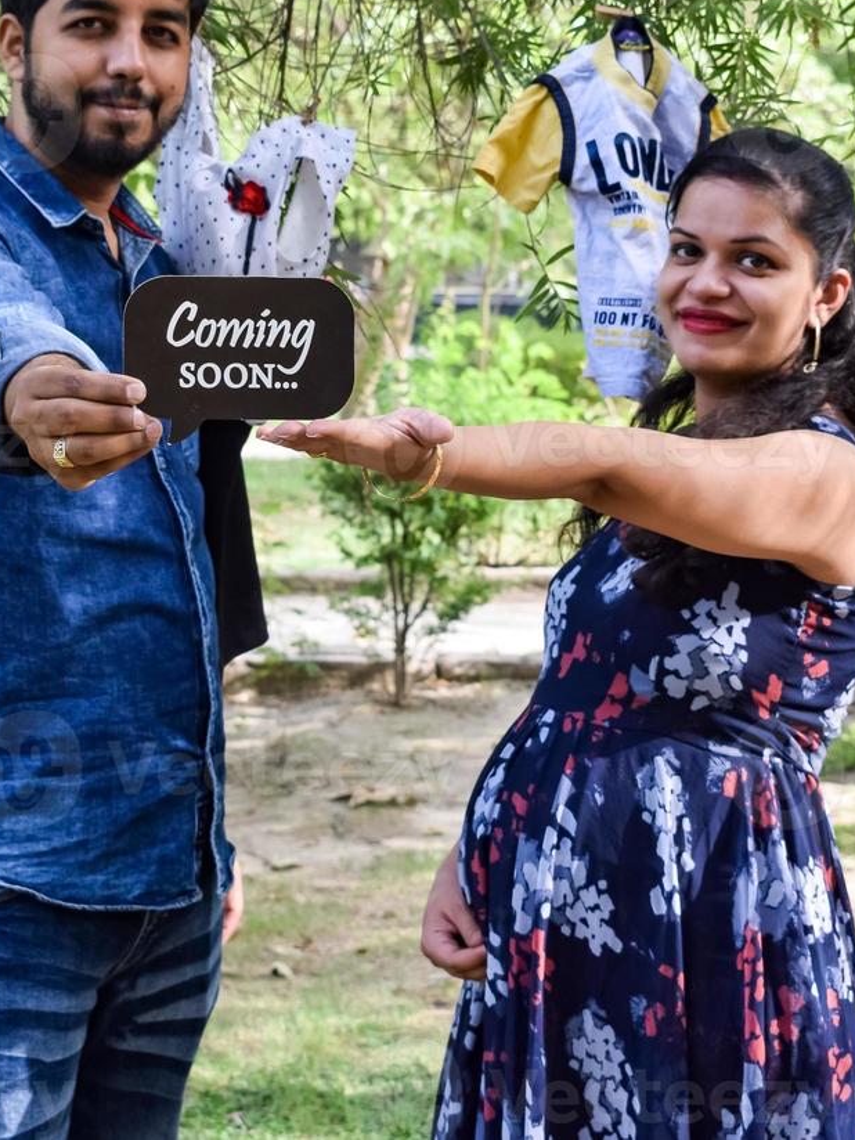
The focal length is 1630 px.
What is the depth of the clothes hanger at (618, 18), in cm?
255.3
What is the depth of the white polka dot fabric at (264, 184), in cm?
225.8
